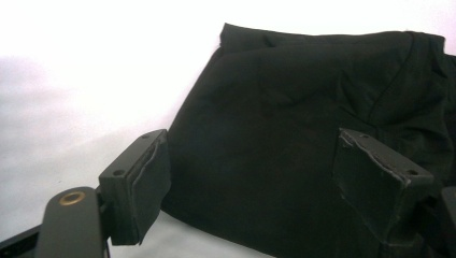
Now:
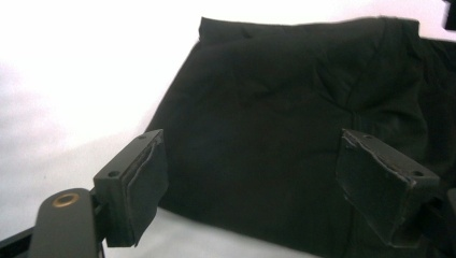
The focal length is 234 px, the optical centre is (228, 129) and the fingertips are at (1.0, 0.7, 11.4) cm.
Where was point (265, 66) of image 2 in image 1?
[287, 75]
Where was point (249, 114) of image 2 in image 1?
[269, 125]
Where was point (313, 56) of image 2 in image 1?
[338, 68]
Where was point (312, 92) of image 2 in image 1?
[335, 105]
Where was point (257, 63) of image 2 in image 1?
[280, 73]
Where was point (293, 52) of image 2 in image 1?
[316, 63]
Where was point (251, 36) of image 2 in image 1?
[273, 44]
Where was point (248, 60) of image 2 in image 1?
[271, 69]
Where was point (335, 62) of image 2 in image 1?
[359, 75]
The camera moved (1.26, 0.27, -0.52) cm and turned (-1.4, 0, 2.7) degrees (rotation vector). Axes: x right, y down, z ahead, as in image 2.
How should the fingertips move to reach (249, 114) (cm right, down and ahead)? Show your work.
Match in image 1: (269, 125)
Lens distortion: small
With the camera's turn undone = (269, 125) rotated by (1.4, 0, -2.7) degrees = (269, 117)
Disparity in x = 269 - 249 = 20 px
Pixels from centre = 269 - 228 = 41 px
Depth = (focal length × move right - pixels from centre × move ahead) / disparity = (234 × 1.26 - 41 × (-0.52)) / 20 = (294.84 - (-21.32)) / 20 = 316.16 / 20 = 15.8 cm
Right of the camera = (x - centre x) × depth / focal length = (249 - 228) × 15.8 / 234 = 1.4 cm
Down from the camera = (y - centre y) × depth / focal length = (114 - 129) × 15.8 / 234 = -1.0 cm
From the fingertips = (right, down, depth) - fingertips = (1.4, -1.0, 15.8) - (1.0, 0.7, 11.4) = (0.4, -1.7, 4.4) cm
Is that point where the fingertips would close? no
